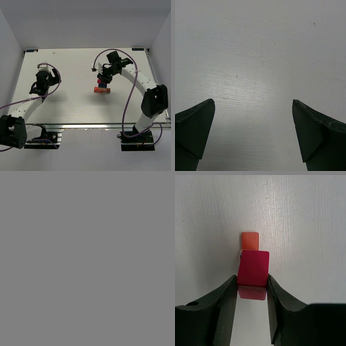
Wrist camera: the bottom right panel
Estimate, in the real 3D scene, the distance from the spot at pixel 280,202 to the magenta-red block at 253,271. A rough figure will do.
18 centimeters.

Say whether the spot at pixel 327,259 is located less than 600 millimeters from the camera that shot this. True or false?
True.

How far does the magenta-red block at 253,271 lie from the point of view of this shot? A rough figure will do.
14 centimeters.

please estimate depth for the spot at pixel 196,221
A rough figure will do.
26 centimeters.

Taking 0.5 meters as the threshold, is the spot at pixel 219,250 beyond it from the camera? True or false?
False.

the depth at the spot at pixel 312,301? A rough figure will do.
32 centimeters.

